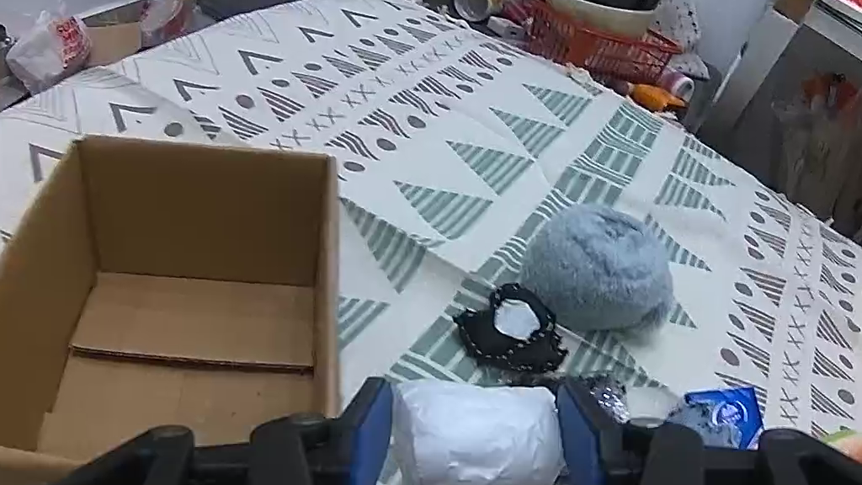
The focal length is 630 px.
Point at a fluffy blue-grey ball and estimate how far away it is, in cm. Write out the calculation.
Position in the image: (594, 265)
Edges: (521, 270), (669, 264)
Apparent span = sqrt((669 - 521)**2 + (270 - 264)**2) = 148 px
Real span ~ 9.3 cm
Distance = focal length * real span / apparent span = 630 * 9.3 / 148 = 39.6 cm
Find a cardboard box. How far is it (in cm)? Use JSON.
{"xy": [164, 285], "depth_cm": 34.5}
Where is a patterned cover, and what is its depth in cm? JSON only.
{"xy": [459, 140], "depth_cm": 55.3}
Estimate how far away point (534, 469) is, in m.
0.135
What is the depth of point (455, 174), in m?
0.513
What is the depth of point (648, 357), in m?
0.400
